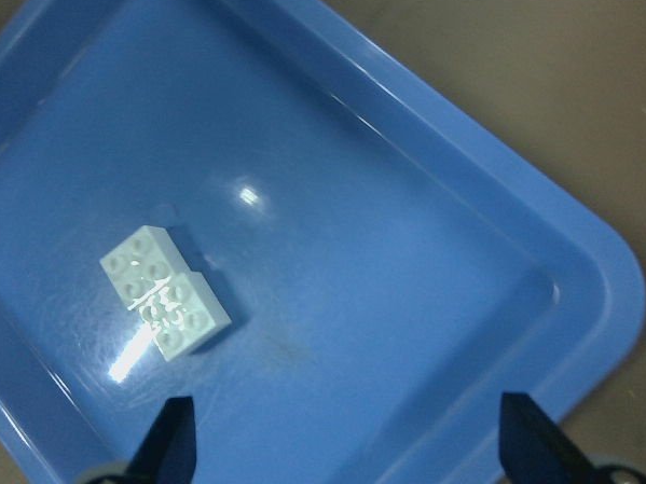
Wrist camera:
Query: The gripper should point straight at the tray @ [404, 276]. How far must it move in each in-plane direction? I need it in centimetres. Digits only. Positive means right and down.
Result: (+3.4, -2.7)
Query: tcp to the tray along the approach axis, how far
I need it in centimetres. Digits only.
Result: 7.8
